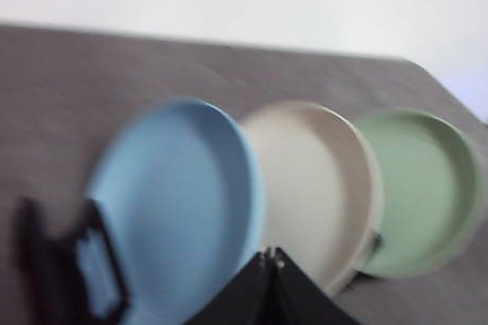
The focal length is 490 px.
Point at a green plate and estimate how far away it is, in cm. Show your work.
Pixel: (435, 181)
Opposite edges: (419, 110), (425, 272)
Apparent size = √((425 - 419)² + (272 - 110)²) = 162 px
Physical size ≈ 18.9 cm
Depth = focal length · physical size / apparent size = 490 · 18.9 / 162 = 57.2 cm
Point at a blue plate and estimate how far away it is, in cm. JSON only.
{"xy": [175, 187], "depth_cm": 41.6}
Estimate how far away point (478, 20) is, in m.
1.22
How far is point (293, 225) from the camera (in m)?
0.47
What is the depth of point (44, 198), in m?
0.49
